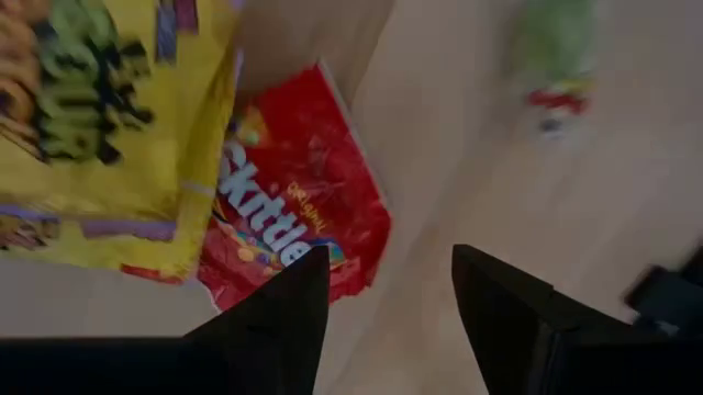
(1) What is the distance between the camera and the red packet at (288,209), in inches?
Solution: About 4.5 inches.
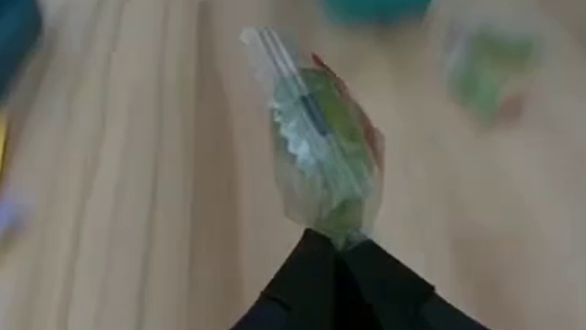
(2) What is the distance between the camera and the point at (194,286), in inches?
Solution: About 10.0 inches.
